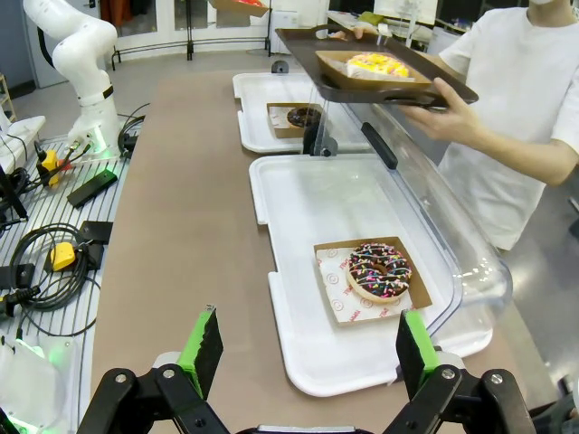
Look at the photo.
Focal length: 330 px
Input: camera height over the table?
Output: 39.3 cm
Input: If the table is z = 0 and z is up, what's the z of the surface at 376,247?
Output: 4.4 cm
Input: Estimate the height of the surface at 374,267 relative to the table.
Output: 4.3 cm
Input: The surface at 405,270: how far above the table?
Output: 4.1 cm
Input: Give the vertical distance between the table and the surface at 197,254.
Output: 0.0 cm
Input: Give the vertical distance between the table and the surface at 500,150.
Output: 18.6 cm
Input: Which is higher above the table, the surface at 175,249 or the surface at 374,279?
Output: the surface at 374,279
